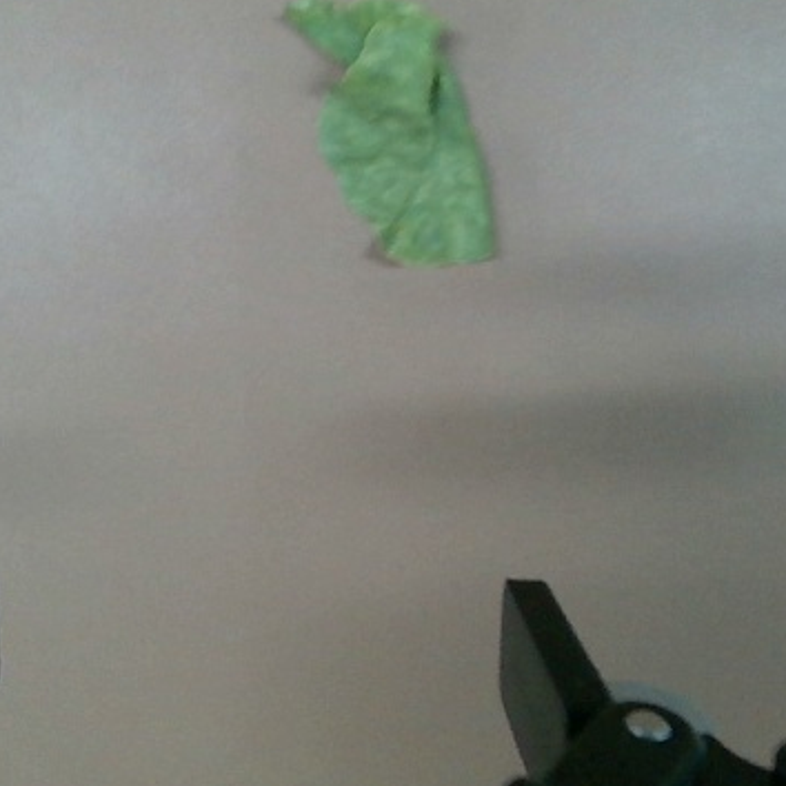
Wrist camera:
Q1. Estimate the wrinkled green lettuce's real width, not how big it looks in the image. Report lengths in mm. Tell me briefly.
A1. Around 69 millimetres, I'd say.

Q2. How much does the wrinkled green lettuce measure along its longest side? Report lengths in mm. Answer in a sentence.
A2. It measures roughly 128 millimetres.

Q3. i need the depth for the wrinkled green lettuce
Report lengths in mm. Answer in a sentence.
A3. Its depth is about 402 millimetres.

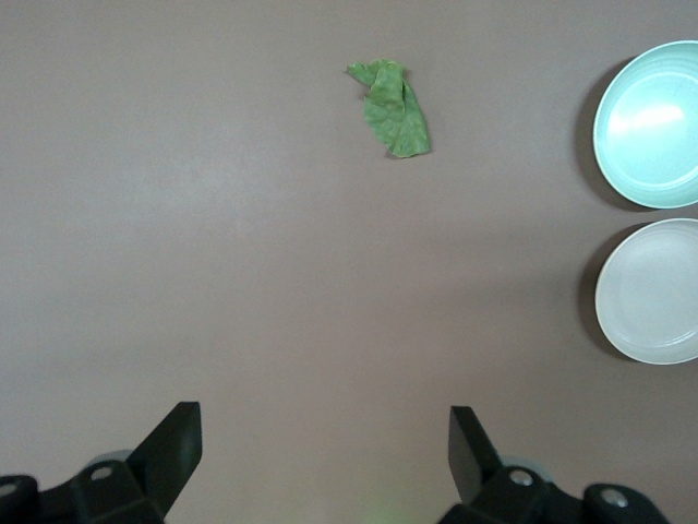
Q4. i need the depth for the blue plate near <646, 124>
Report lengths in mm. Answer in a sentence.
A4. Its depth is about 536 millimetres.

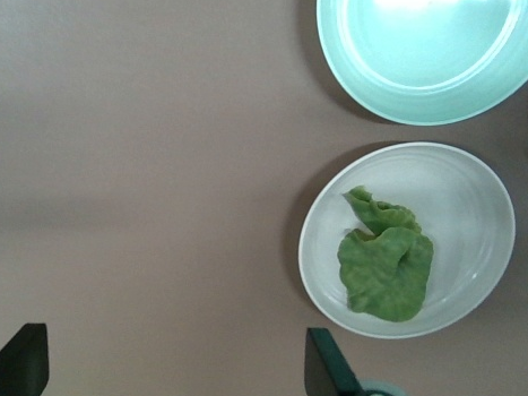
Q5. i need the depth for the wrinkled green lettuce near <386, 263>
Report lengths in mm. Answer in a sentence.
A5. Its depth is about 399 millimetres.

